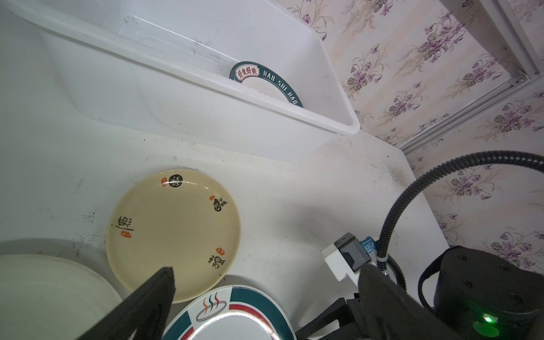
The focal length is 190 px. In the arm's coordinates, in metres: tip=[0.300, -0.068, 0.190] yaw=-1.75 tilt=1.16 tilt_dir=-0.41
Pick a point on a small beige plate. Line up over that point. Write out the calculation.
Small beige plate: pixel (173, 232)
Where the gripper would land: (199, 298)
Offset right in the picture: about -0.044 m
Offset up in the picture: about 0.064 m
Picture right, in the arm's axes = (cos(yaw), sin(yaw)) = (cos(-1.75), sin(-1.75)) = (-0.178, -0.984)
Picture up, in the arm's axes = (-sin(yaw), cos(yaw)) = (0.984, -0.178)
Move = offset right * picture right + offset up * picture up = -0.044 * (-0.178, -0.984) + 0.064 * (0.984, -0.178) = (0.071, 0.032) m
Goal = tip + move = (0.300, -0.068) + (0.071, 0.032) = (0.371, -0.036) m
Length of the move = sqrt(0.071^2 + 0.032^2) = 0.078 m
Lined up to begin with (within 0.02 m)? 0.078 >= 0.02, so no
